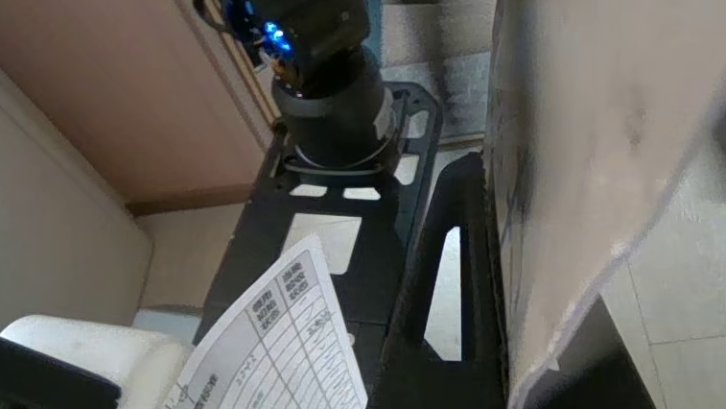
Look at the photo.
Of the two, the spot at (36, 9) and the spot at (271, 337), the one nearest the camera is the spot at (271, 337).
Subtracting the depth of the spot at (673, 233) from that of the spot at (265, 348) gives -28.5 inches.
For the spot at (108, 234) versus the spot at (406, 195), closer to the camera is the spot at (406, 195).
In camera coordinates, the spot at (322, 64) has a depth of 17.6 inches.
